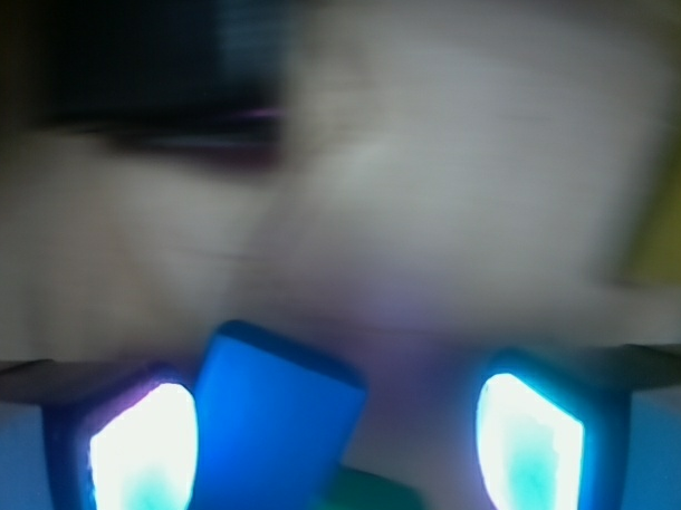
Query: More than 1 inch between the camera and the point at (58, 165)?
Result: yes
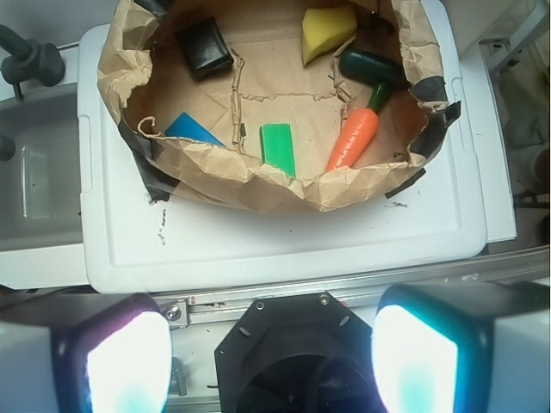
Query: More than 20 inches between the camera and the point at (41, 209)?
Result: no
